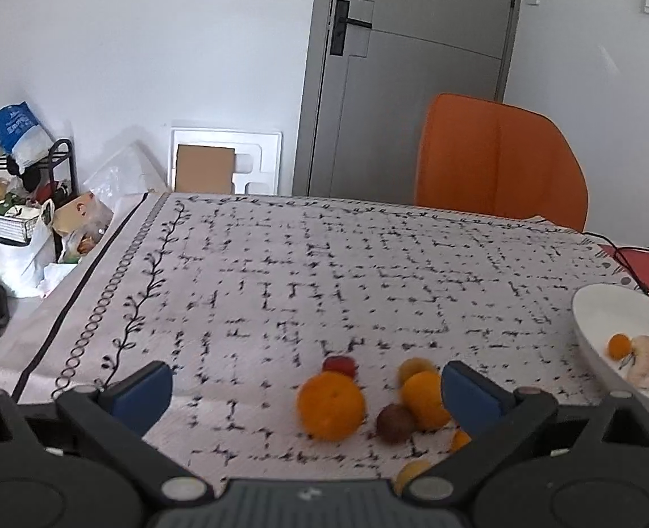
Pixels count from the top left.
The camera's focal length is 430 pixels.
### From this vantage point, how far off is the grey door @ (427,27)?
It's 1.517 meters away.

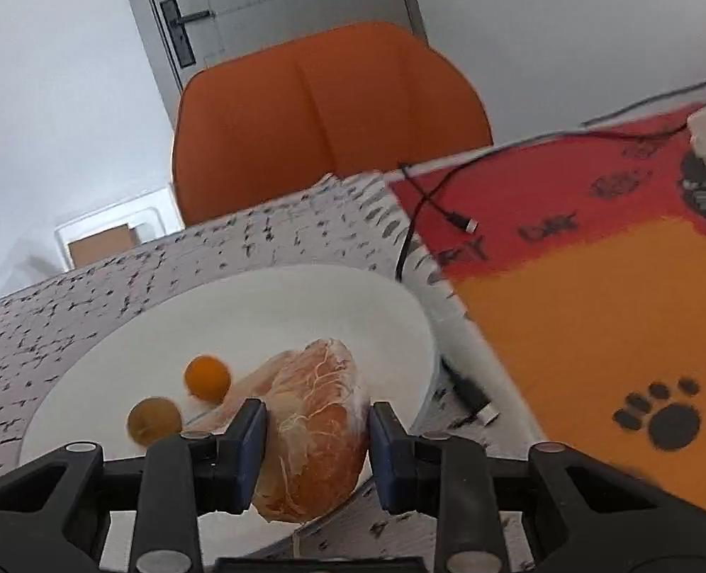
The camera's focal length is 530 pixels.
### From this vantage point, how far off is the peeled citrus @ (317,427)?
It's 0.125 meters away.

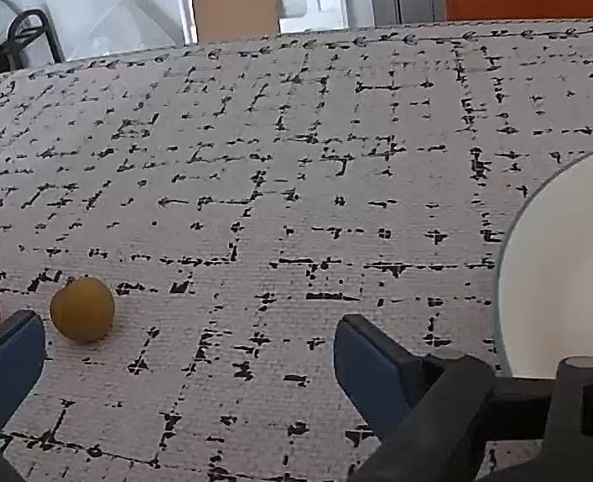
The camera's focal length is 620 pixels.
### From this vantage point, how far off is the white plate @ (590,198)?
It's 0.226 meters away.

